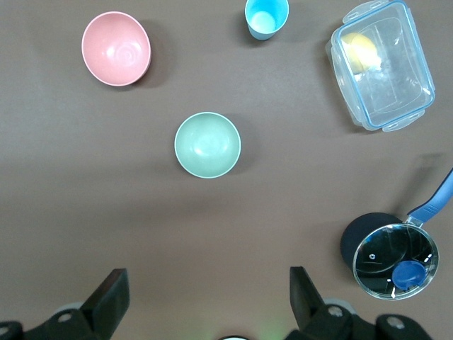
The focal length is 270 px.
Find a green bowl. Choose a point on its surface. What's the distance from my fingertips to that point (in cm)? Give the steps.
Where the fingertips would meet: pixel (210, 270), depth: about 16.4 cm
Green bowl: pixel (207, 139), depth: about 60.5 cm
Ahead = object depth - fingertip depth = 60.5 - 16.4 = 44.1 cm
Right of the fingertips: about -3.6 cm
Down from the fingertips: about -12.8 cm
Straight-line distance = sqrt(ahead^2 + right^2 + down^2) = sqrt(44.1^2 + (-3.6)^2 + (-12.8)^2) = 46.1 cm
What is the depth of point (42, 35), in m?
0.574
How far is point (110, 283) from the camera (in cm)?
13.0
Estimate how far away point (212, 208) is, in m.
0.639
